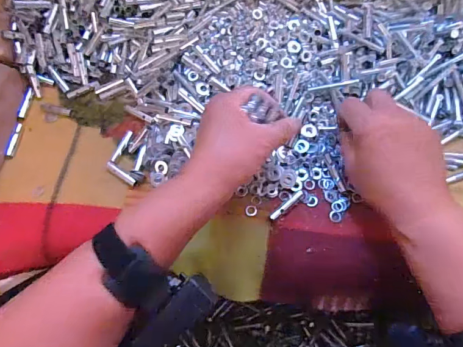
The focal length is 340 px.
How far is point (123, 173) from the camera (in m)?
0.40
